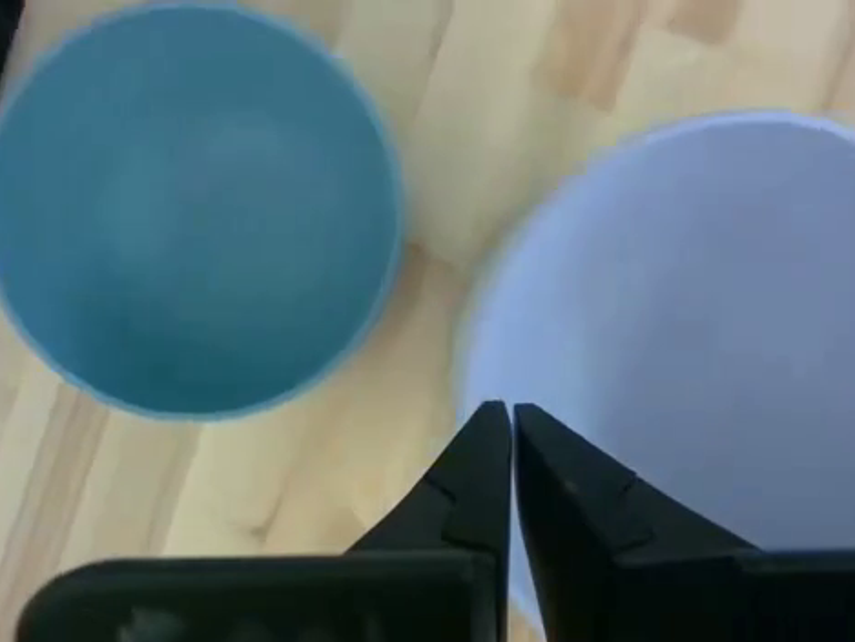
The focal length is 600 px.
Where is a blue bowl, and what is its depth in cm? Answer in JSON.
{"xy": [186, 201], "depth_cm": 26.2}
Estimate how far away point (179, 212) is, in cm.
26.2
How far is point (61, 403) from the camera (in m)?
0.275
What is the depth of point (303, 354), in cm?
24.2
